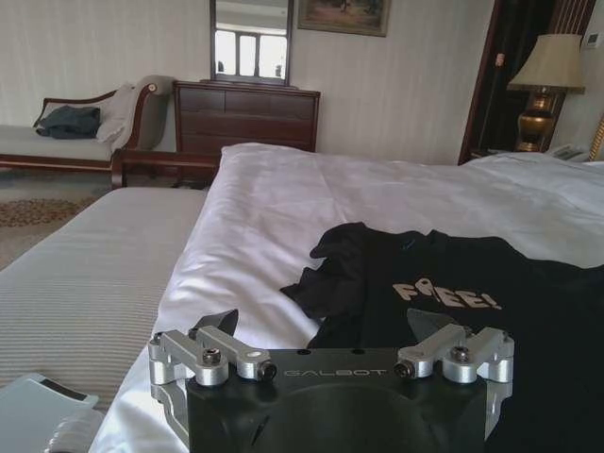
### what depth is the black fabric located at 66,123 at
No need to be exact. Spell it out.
Two hundred eighty-three centimetres

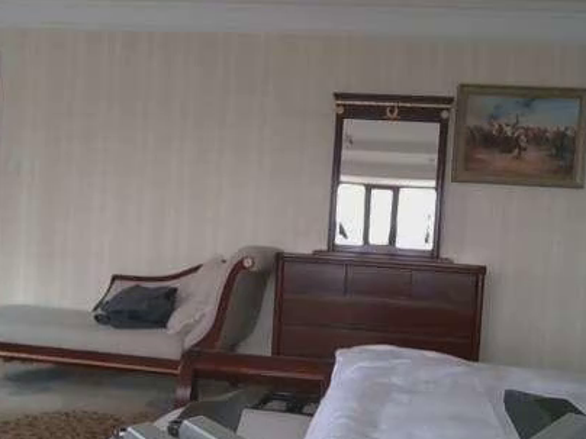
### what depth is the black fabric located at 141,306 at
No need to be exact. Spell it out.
Three hundred twenty-five centimetres

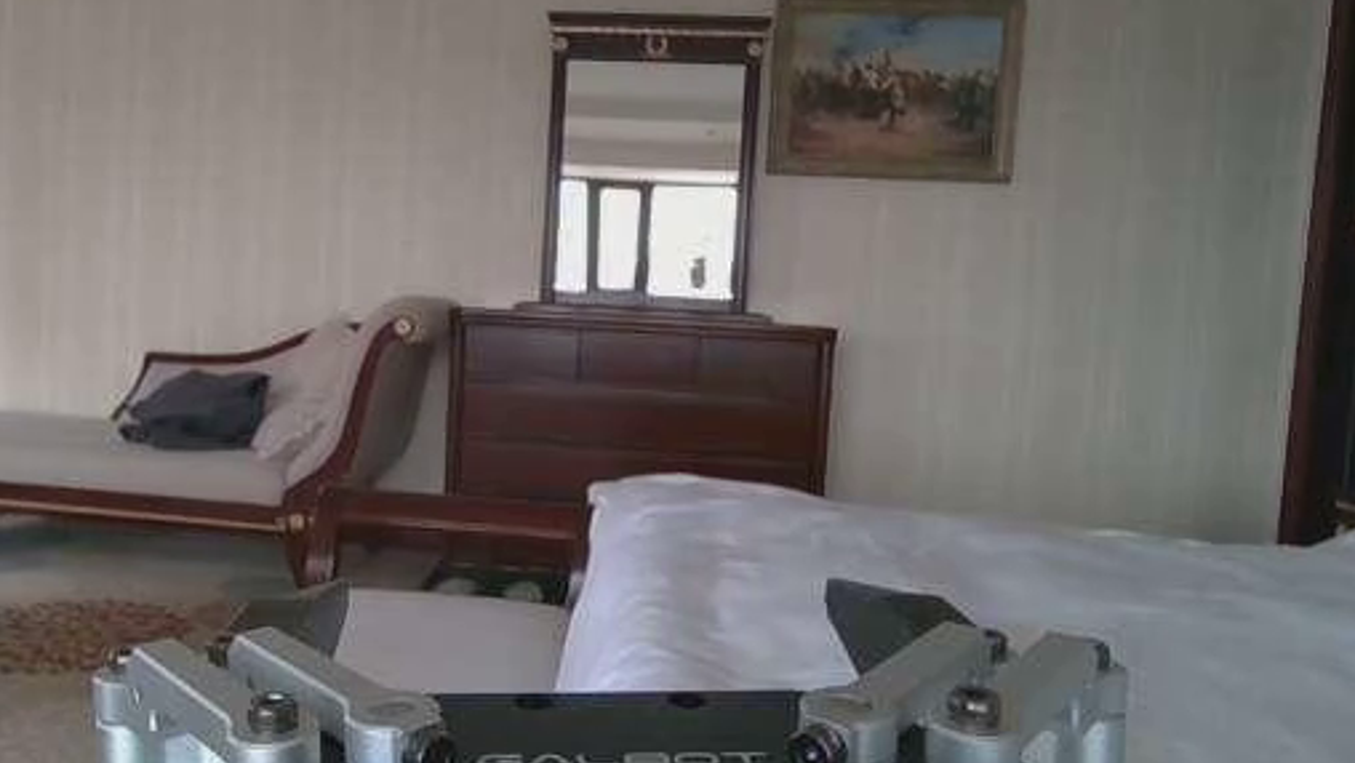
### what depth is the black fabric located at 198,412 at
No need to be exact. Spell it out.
Three hundred twenty-six centimetres

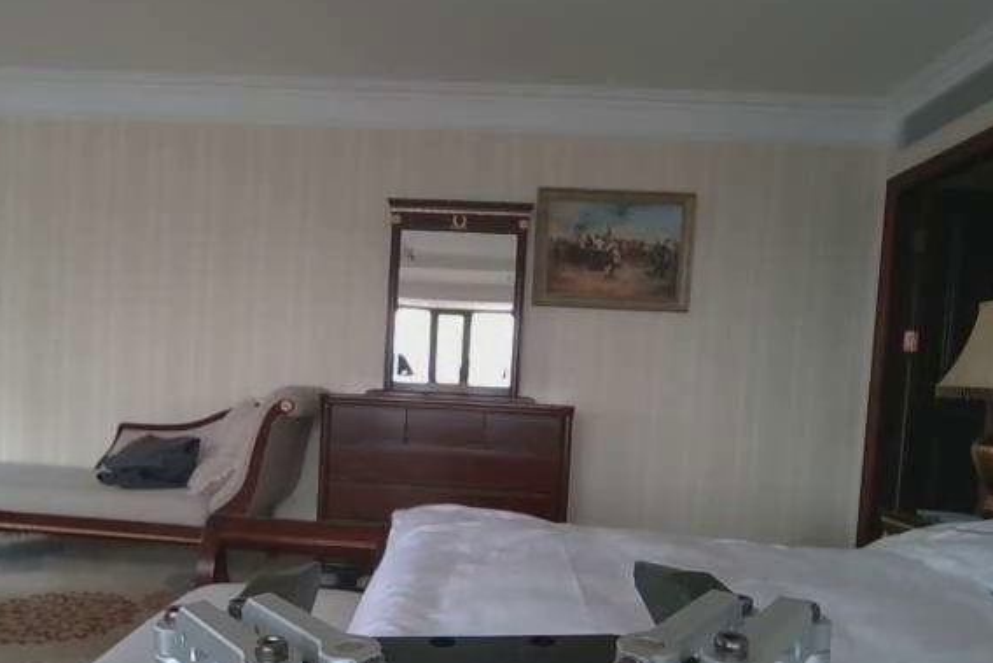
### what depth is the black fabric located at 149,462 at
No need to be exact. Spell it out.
Three hundred seventeen centimetres

